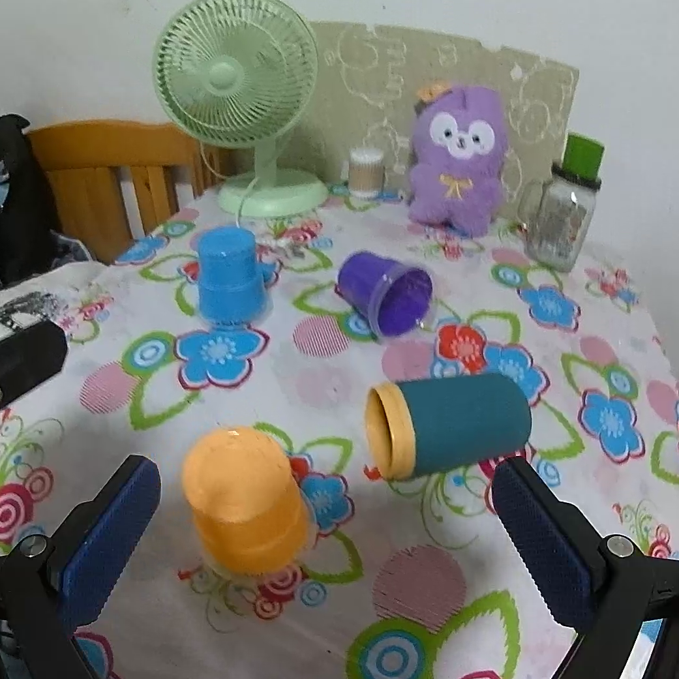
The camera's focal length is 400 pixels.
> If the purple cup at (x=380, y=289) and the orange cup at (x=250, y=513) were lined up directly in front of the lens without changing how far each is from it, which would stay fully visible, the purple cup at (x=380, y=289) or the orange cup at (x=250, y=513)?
the orange cup
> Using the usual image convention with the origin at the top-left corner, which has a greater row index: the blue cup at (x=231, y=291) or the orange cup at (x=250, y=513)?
the orange cup
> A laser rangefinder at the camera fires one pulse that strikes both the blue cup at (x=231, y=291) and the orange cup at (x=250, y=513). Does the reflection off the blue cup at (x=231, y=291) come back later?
yes
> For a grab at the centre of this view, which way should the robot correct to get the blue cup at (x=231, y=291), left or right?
left
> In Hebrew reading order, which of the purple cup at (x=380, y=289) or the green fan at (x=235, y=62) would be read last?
the green fan
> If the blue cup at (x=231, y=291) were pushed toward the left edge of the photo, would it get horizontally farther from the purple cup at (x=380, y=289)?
yes
